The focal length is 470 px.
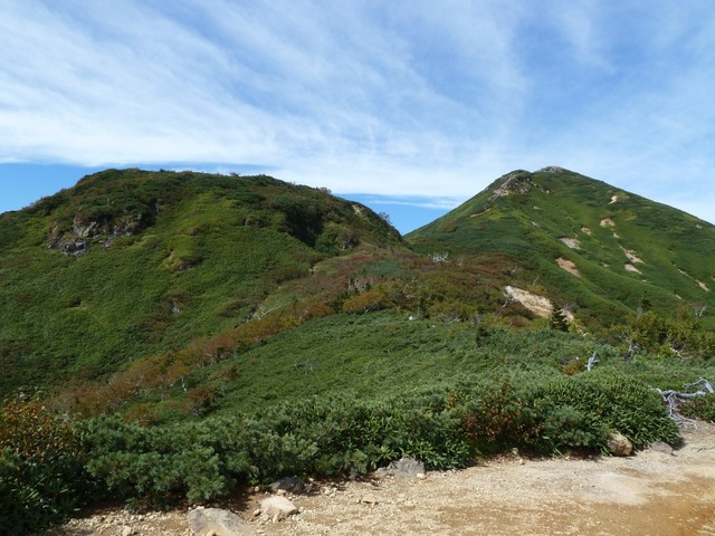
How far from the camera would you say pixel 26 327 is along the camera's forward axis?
50219mm

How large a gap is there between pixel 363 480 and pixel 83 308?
185 ft

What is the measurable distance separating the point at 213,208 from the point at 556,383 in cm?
7437

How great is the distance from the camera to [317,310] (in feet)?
132

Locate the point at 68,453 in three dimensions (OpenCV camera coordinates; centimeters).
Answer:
(-364, 234, 597)

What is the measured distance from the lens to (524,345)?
74.3 ft

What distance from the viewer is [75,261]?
63.1 metres

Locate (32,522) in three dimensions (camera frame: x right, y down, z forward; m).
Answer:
(-3.53, 2.76, 5.16)

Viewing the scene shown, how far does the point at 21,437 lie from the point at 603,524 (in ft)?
23.7

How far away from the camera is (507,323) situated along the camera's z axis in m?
34.8

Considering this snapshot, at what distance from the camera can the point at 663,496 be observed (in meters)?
6.87

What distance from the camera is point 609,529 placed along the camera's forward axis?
18.9ft

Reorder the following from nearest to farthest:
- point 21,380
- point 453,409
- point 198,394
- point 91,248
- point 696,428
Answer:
point 453,409
point 696,428
point 198,394
point 21,380
point 91,248

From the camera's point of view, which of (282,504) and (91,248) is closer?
(282,504)

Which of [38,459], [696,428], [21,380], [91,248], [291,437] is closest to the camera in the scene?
[38,459]

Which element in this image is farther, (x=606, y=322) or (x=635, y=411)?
(x=606, y=322)

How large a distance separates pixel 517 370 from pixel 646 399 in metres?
4.80

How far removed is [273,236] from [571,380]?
64.2m

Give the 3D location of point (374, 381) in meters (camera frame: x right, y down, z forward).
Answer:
(0.81, 5.28, 22.08)

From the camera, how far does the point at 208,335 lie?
46.3m

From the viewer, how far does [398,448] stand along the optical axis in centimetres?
776

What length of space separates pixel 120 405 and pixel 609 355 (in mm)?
28706

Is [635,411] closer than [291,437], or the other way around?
[291,437]
